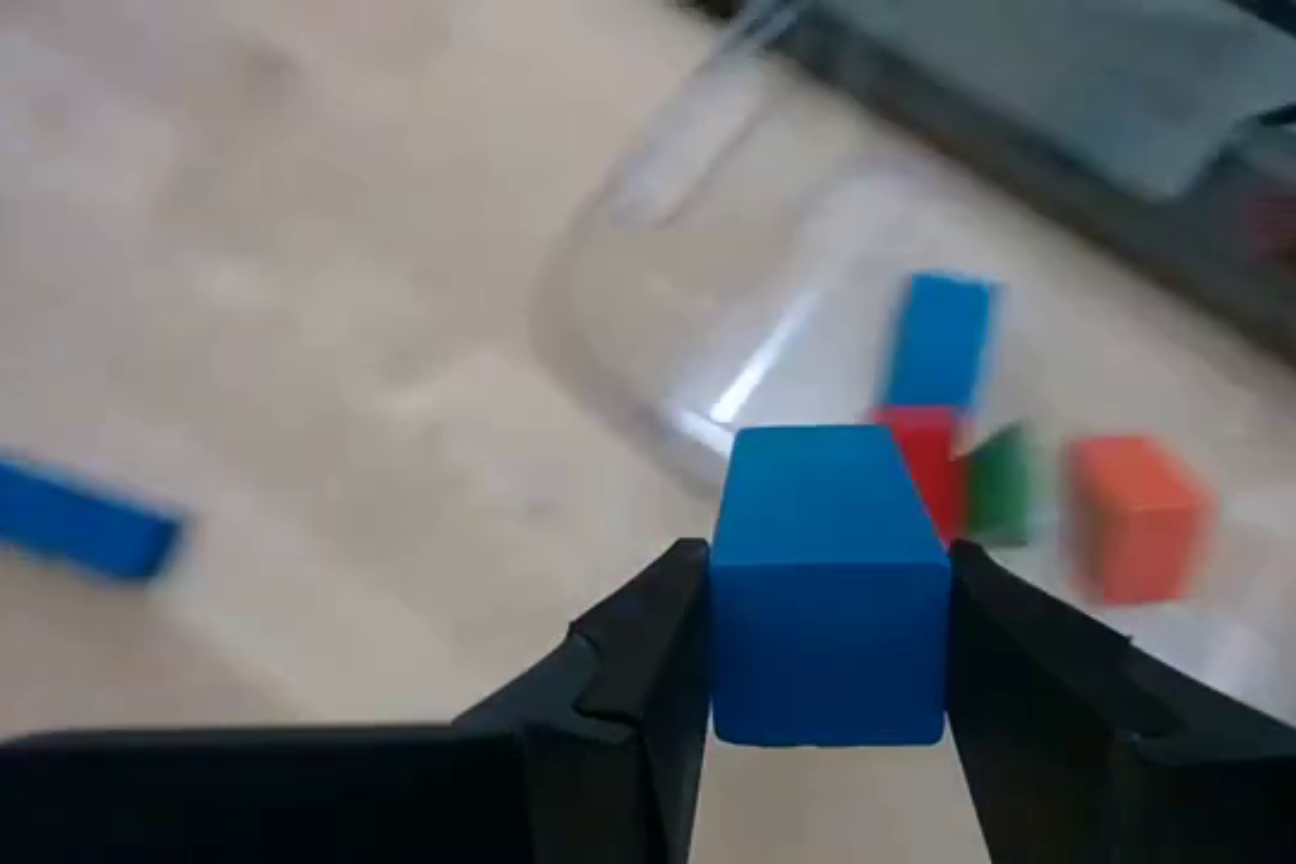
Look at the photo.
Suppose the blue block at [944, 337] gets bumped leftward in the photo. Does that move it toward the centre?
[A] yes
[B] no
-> A
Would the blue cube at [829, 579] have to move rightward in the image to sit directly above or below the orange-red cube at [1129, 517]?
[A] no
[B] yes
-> B
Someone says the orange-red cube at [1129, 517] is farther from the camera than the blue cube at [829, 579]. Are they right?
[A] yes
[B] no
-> A
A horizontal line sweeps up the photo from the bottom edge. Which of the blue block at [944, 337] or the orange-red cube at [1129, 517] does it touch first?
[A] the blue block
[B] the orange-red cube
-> B
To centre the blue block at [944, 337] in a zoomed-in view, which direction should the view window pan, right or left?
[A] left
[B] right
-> B
